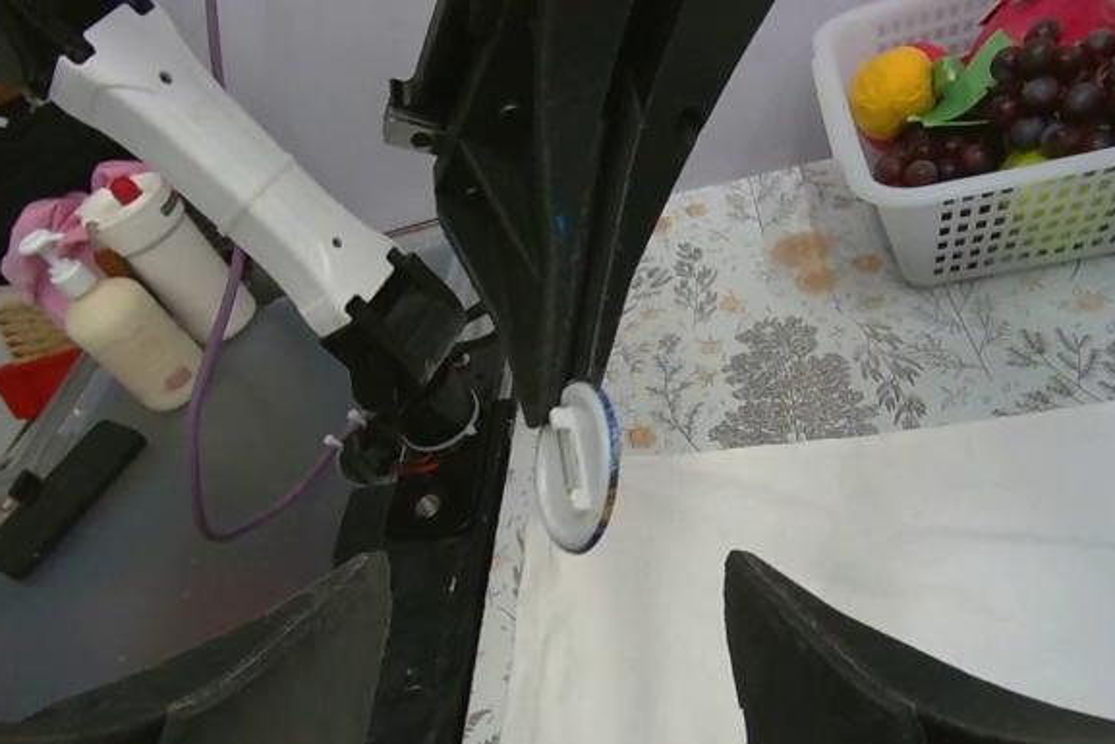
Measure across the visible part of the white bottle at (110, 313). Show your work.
Physical size: about 7.8 cm
Opposite edges: (79, 345), (140, 284)
Apparent size = sqrt((140 - 79)^2 + (345 - 284)^2) = 86 px
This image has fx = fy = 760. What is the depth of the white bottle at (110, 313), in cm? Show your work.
Depth = focal length * physical size / apparent size = 760 * 7.8 / 86 = 68.9 cm
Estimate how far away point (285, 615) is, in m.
0.107
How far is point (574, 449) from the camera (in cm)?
18.5
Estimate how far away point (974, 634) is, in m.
0.380
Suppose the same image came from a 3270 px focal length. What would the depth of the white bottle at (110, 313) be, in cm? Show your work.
Depth = focal length * physical size / apparent size = 3270 * 7.8 / 86 = 296.6 cm
